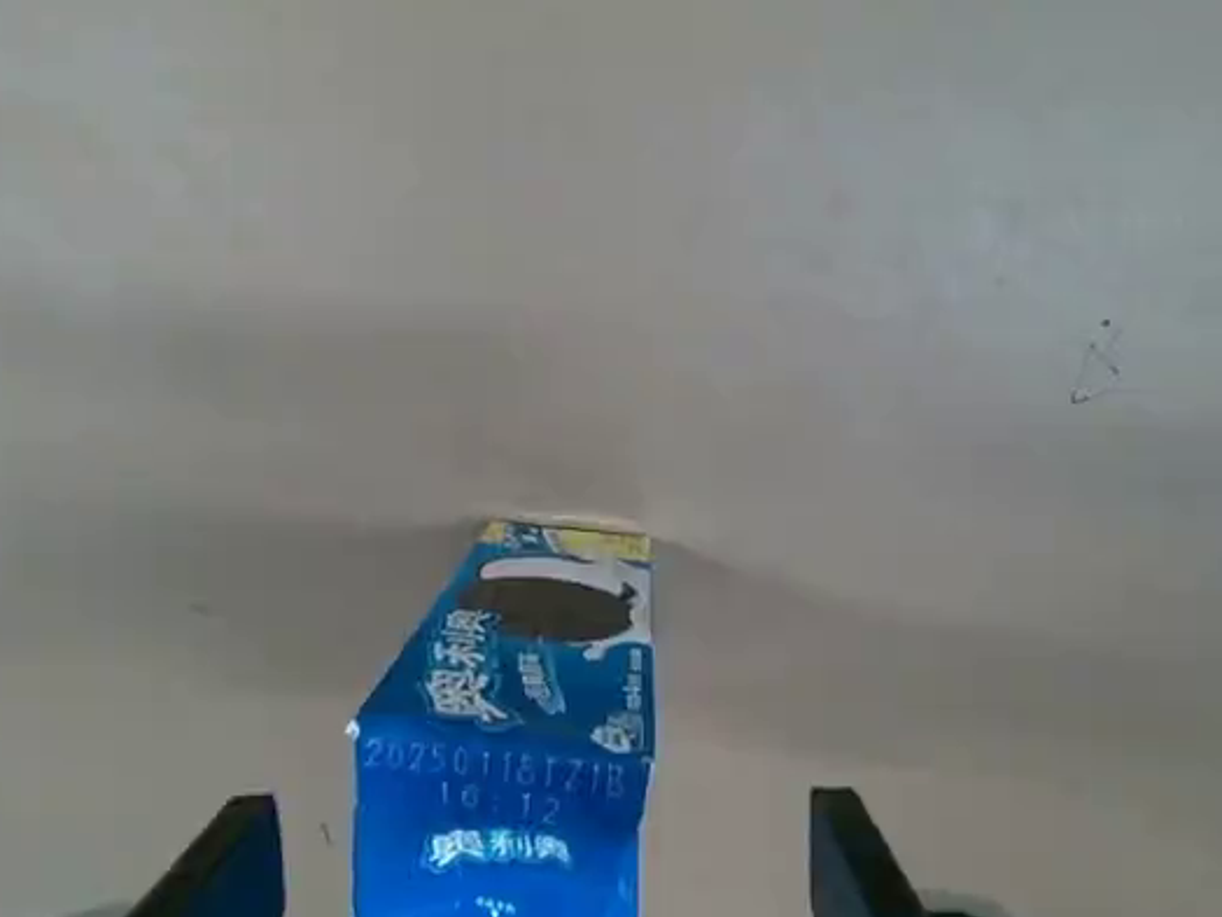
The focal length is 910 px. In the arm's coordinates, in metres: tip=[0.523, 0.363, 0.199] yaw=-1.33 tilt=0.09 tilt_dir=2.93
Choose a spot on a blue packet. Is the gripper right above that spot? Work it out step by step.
Blue packet: at (502, 736)
Going straight down, the gripper lands at: (570, 702)
Offset right in the image ≈ -0.011 m
Offset up in the image ≈ 0.000 m
Image right, in the arm's axes = (cos(yaw), sin(yaw)) = (cos(-1.33), sin(-1.33)) = (0.238, -0.971)
Image up, in the arm's axes = (-sin(yaw), cos(yaw)) = (0.971, 0.238)
Move = offset right × image right + offset up × image up = -0.011 × (0.238, -0.971) + 0.000 × (0.971, 0.238) = (-0.003, 0.011) m
New position = tip + move = (0.523, 0.363) + (-0.003, 0.011) = (0.520, 0.374) m
Distance to move = √((-0.003)² + 0.011²) = 0.011 m
Lined up (within 0.02 m)? 0.011 < 0.02, so yes
